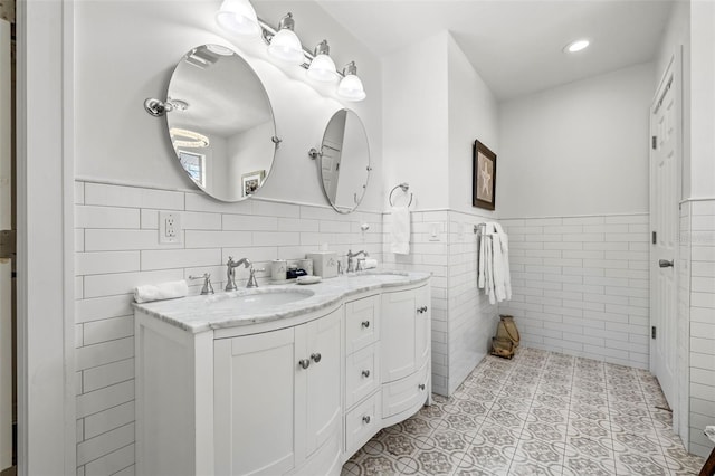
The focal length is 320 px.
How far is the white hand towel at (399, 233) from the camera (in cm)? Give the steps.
Opposite edges: (400, 206), (399, 254)
Actual size: about 36.4 cm
Size in the image = sqrt((400 - 399)^2 + (254 - 206)^2) = 48 px
Depth = focal length * actual size / size in the image = 320 * 36.4 / 48 = 242.7 cm
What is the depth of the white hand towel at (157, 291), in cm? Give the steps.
Opposite edges: (133, 295), (188, 287)
Actual size: about 21.4 cm
Size in the image = sqrt((188 - 133)^2 + (295 - 287)^2) = 56 px
Depth = focal length * actual size / size in the image = 320 * 21.4 / 56 = 122.3 cm
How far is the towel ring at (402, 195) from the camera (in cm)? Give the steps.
Opposite edges: (388, 195), (413, 195)
Actual size: about 19.3 cm
Size in the image = 413 - 388 = 25 px
Depth = focal length * actual size / size in the image = 320 * 19.3 / 25 = 247.0 cm
